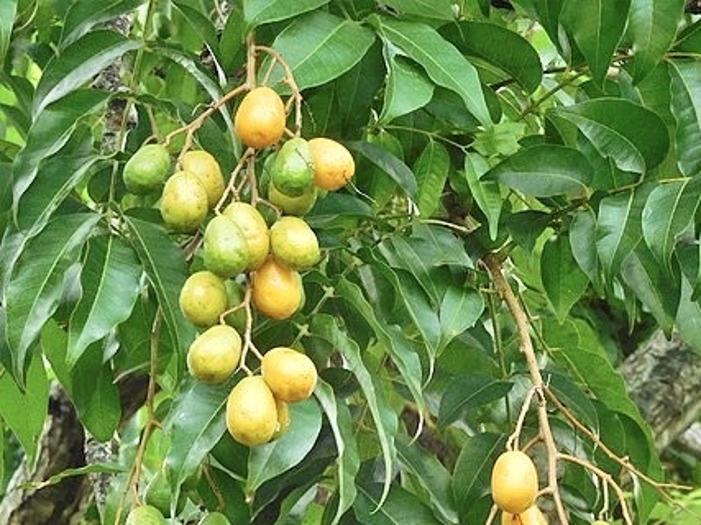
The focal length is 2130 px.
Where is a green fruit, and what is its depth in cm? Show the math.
Pixel: (225, 248)
Edges: (219, 215), (232, 276)
Size in the image = √((232 − 219)² + (276 − 215)²) = 62 px
Physical size ≈ 3.2 cm
Distance from the camera = focal length × physical size / size in the image = 2130 × 3.2 / 62 = 109.9 cm
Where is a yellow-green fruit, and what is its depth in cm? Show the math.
Pixel: (251, 412)
Edges: (251, 376), (251, 445)
Size in the image = 445 − 376 = 69 px
Physical size ≈ 3.5 cm
Distance from the camera = focal length × physical size / size in the image = 2130 × 3.5 / 69 = 108.0 cm
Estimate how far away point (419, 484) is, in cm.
131.1
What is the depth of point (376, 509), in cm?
121.0
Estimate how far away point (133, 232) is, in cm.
119.9
